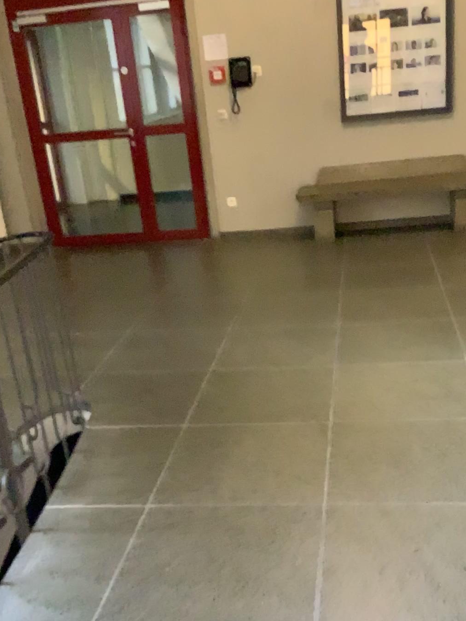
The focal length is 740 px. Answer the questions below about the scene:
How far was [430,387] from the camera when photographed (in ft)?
11.8

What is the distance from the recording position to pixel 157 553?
2548 mm

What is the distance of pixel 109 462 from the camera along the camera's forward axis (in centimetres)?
321

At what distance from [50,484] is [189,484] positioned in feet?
1.87

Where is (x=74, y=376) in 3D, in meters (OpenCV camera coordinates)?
(-0.74, 0.31, 3.47)

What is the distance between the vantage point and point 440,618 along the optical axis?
2.09 metres

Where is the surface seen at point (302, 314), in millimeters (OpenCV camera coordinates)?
(457, 29, 4834)

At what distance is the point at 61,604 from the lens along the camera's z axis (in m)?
2.34

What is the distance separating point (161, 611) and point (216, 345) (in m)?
2.34

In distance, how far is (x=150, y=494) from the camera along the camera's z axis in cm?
293

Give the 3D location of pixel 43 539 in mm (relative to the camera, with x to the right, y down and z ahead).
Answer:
(-694, 840, 2697)

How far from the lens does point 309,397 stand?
11.9 ft

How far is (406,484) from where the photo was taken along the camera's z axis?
279 centimetres

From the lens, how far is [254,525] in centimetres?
265
